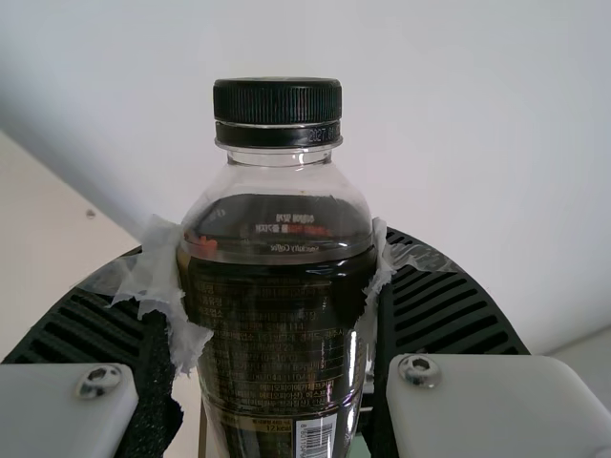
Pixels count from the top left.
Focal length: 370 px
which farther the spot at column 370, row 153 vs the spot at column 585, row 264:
the spot at column 585, row 264
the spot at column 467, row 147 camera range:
57.7 centimetres
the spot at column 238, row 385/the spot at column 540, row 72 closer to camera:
the spot at column 238, row 385
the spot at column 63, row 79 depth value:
43.2 centimetres
